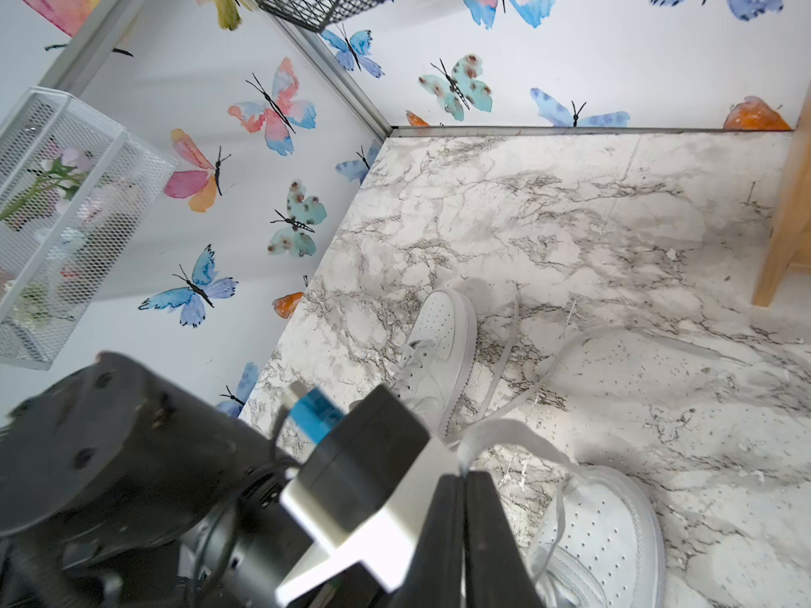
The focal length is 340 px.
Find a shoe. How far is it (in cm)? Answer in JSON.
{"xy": [441, 345], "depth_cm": 38.7}
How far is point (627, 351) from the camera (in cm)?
34.2
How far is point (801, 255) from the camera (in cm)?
23.6
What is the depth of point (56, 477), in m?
0.10
